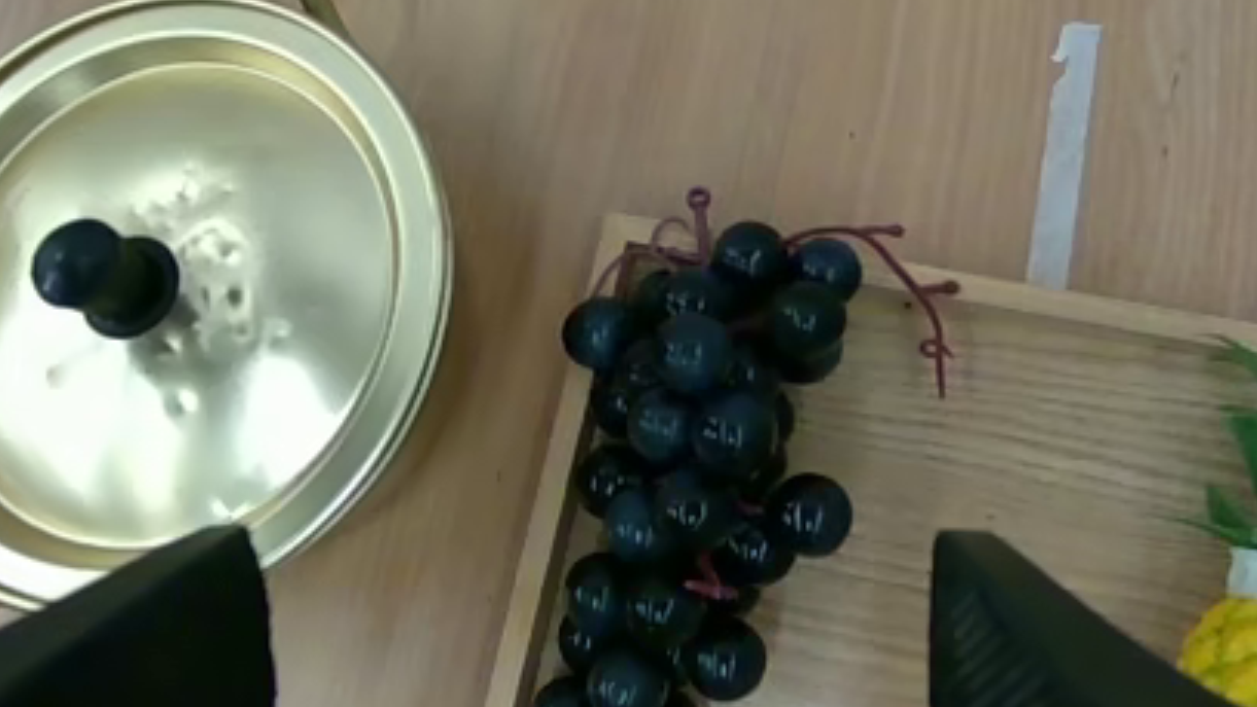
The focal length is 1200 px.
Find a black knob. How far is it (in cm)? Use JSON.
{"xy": [118, 279], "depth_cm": 29.8}
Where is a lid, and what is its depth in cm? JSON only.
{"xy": [180, 196], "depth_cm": 32.4}
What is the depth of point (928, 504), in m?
0.340
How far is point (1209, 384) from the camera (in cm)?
33.8
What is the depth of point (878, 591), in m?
0.336
